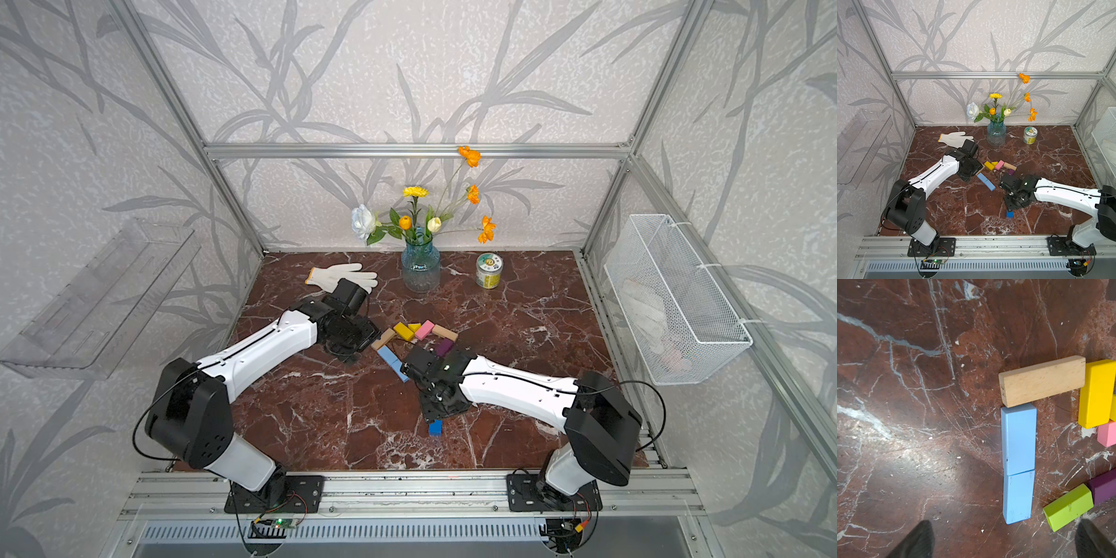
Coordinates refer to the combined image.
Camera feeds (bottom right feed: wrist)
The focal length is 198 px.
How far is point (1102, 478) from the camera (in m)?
0.256
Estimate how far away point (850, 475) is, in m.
0.155
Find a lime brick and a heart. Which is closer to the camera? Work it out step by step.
Lime brick: pixel (1067, 506), depth ≈ 24.0 cm
Heart: pixel (1042, 380), depth ≈ 16.4 cm
Compare the depths: 16.4 < 24.0
Answer: heart
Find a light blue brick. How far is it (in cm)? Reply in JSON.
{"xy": [1017, 496], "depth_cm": 20.4}
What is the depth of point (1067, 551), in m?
0.303
